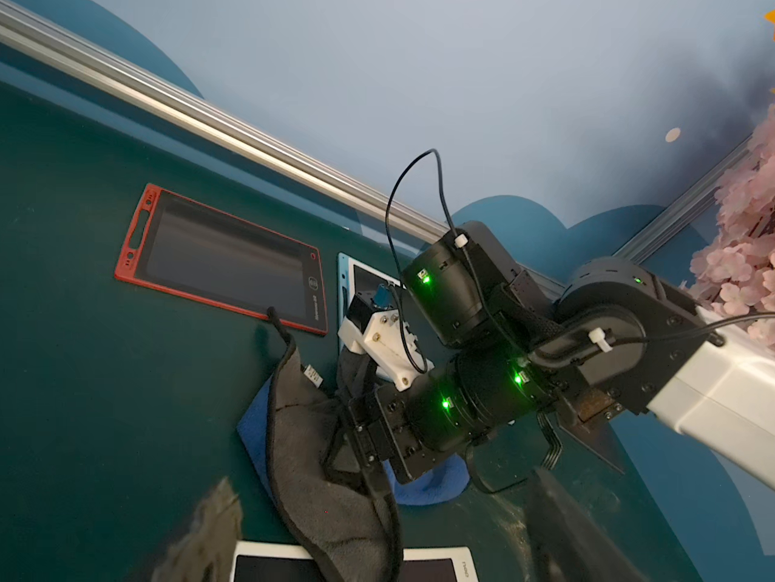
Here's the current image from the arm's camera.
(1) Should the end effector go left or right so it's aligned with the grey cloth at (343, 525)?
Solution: left
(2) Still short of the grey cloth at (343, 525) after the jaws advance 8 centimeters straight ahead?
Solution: yes
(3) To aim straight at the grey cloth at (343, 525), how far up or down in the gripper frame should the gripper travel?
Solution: 24.6 centimeters down
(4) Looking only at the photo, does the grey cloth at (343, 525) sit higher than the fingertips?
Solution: no
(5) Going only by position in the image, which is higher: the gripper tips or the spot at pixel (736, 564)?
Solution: the gripper tips
